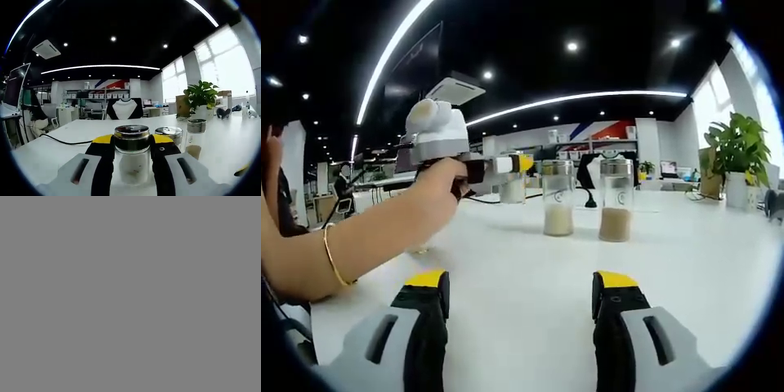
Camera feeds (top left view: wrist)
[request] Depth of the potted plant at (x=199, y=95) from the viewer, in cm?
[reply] Around 61.4 centimetres
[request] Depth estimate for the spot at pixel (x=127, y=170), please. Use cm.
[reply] Around 8.0 centimetres
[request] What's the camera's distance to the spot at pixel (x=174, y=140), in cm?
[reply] Around 11.5 centimetres
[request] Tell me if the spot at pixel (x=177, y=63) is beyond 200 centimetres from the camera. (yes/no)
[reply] Yes
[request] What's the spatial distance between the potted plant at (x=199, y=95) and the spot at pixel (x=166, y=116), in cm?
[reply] Around 50.8 centimetres
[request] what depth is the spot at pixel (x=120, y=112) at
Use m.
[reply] Around 1.047 metres
